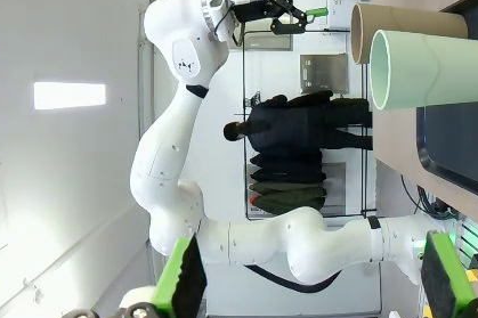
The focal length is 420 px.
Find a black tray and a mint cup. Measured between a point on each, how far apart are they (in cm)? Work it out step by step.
Black tray: at (468, 143), depth ≈ 55.4 cm
Mint cup: at (418, 70), depth ≈ 39.7 cm
Gap across the image ≈ 14.3 cm
Depth gap = 55.4 - 39.7 = 15.7 cm
Distance = sqrt(gap across the image^2 + depth gap^2) = sqrt(14.3^2 + 15.7^2) = 21.2 cm
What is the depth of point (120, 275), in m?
3.31
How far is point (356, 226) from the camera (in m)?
0.97
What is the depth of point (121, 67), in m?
3.77
